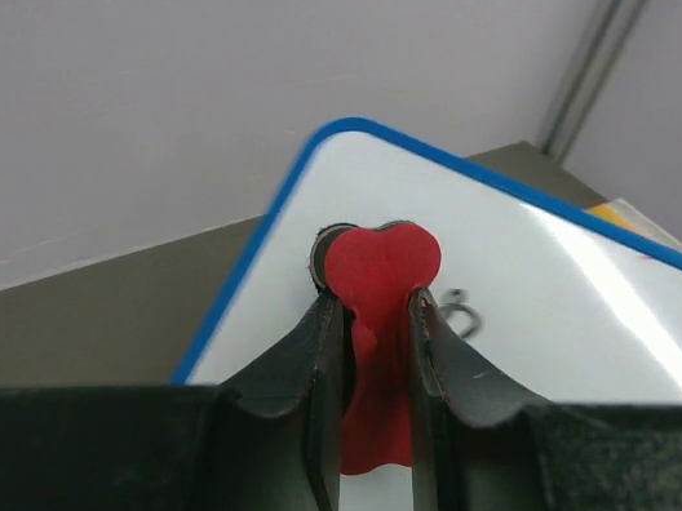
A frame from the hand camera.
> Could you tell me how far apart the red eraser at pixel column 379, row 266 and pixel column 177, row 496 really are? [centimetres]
9.6 cm.
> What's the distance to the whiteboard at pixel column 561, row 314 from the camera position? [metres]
0.171 m.
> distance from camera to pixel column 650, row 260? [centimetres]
17.1 cm.
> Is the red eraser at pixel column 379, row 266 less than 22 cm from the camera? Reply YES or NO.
YES.
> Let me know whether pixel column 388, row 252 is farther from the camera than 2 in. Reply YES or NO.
YES.
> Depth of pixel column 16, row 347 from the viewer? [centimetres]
27.7 cm.
